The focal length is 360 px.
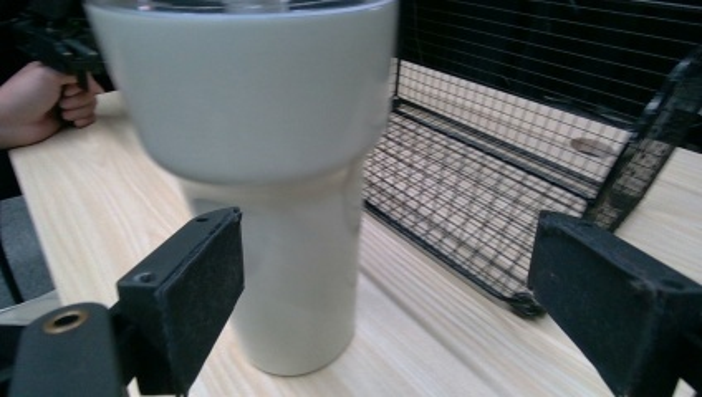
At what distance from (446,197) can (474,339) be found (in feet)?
0.493

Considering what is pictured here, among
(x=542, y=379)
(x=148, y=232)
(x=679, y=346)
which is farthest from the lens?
(x=148, y=232)

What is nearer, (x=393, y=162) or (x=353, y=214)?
(x=353, y=214)

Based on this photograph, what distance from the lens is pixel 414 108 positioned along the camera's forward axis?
513 millimetres

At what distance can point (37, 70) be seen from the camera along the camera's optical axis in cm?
37.7

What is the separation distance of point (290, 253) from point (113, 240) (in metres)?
0.214

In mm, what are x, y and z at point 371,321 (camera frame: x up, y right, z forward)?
(-81, 14, 237)

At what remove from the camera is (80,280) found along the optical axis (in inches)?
10.12

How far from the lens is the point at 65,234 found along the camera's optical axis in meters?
0.295

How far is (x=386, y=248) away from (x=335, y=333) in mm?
104

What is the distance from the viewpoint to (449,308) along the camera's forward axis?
24.7 cm

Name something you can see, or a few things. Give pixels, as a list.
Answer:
- white plastic tumbler (274, 166)

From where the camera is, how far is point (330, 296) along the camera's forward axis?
0.182m

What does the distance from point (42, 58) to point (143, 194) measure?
0.188 metres

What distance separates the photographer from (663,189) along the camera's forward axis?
36.5cm

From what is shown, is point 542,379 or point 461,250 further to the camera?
point 461,250

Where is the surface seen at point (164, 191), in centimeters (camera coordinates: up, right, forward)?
(0.7, -17.9, 34.5)

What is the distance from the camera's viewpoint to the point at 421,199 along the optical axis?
345mm
